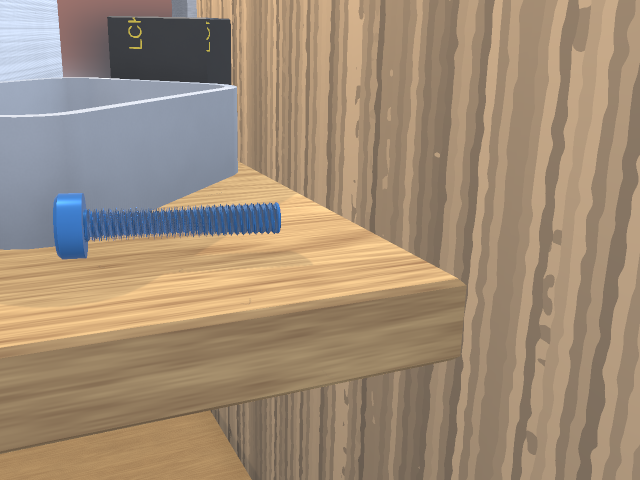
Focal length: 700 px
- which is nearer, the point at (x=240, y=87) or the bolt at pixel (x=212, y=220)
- the bolt at pixel (x=212, y=220)
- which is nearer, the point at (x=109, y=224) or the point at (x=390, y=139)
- the point at (x=109, y=224)
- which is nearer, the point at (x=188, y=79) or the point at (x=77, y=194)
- the point at (x=77, y=194)
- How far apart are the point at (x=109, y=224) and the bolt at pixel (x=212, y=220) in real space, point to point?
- approx. 3.5 centimetres
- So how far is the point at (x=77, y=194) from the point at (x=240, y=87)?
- approx. 74.7 centimetres
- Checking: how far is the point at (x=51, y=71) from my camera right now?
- approx. 71.7 centimetres
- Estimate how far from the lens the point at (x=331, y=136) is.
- approx. 71.9 centimetres
